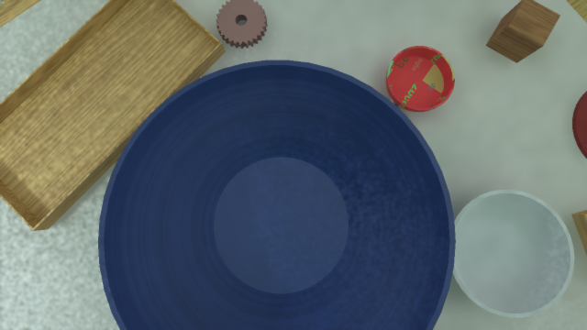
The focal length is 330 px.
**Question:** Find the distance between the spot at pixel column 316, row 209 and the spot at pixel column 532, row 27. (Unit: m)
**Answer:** Around 0.23 metres

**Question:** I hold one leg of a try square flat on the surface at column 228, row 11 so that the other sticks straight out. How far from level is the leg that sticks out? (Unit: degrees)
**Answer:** Around 90°

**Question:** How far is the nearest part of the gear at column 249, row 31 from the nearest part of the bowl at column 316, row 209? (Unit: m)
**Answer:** Around 0.07 metres

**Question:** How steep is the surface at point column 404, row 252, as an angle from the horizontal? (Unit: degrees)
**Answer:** Around 52°

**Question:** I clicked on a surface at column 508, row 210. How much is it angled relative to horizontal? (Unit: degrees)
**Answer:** Around 45°

